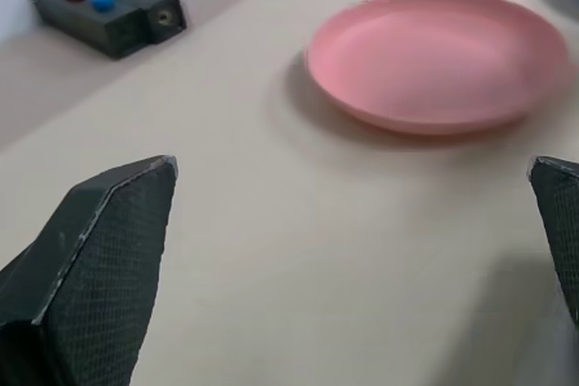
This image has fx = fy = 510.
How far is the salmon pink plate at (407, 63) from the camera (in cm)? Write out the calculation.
Actual size ≈ 18.8 cm
Opposite edges: (306, 63), (570, 63)
Size in pixels = 570 - 306 = 264 px
Depth = focal length · actual size / size in pixels = 510 · 18.8 / 264 = 36.3 cm
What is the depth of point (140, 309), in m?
0.080
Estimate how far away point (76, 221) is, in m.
0.069
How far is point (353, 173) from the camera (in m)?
0.315
